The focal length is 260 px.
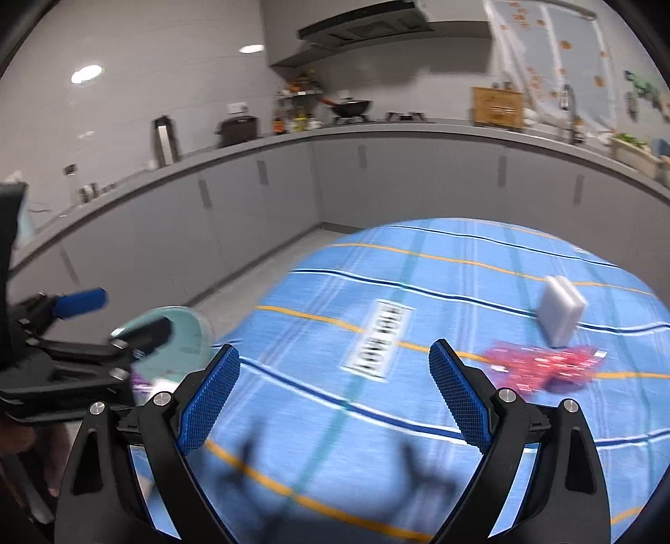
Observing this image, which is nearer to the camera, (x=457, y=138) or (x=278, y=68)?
(x=457, y=138)

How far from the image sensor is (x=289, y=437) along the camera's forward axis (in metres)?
0.154

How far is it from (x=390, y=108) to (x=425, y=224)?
1.751 metres

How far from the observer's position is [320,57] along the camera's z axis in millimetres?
1652

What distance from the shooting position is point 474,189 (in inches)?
45.47

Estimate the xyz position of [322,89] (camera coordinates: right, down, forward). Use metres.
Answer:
(-0.084, -1.670, 1.901)

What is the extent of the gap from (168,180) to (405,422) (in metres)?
1.295

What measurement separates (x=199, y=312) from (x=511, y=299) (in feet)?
4.685

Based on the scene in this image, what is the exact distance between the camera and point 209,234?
1.268 m

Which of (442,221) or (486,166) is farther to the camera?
(486,166)

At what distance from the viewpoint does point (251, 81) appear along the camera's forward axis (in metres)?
1.631

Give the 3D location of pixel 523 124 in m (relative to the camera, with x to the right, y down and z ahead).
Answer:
(1.217, -0.952, 1.091)

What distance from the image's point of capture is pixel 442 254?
1.136 feet

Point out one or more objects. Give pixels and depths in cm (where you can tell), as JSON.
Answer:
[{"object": "white sponge", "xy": [559, 310]}, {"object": "pink wrapper", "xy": [545, 366], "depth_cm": 16.7}]

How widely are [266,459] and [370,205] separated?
1.629m

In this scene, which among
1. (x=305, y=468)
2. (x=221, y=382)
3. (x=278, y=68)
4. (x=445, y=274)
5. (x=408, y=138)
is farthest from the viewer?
(x=278, y=68)

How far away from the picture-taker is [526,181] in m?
0.946

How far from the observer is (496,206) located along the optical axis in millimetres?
1120
